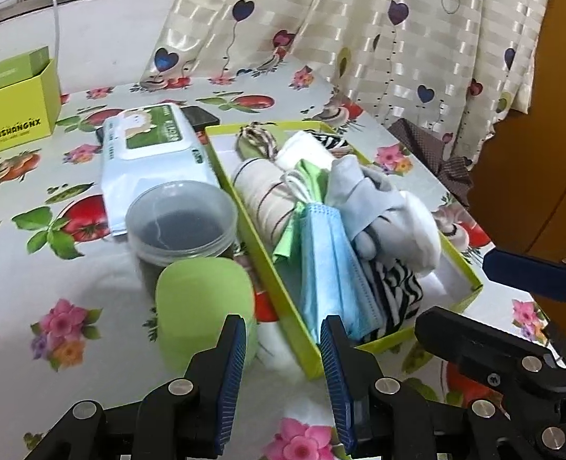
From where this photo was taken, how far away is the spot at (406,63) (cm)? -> About 70.5 centimetres from the camera.
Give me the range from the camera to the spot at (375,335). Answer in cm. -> The spot at (375,335) sits about 19.1 centimetres away.
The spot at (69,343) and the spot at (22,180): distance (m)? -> I'd say 0.241 metres.
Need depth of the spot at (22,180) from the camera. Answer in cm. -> The depth is 28.5 centimetres.
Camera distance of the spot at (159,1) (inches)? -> 17.7 inches from the camera.
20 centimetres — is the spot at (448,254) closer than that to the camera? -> No
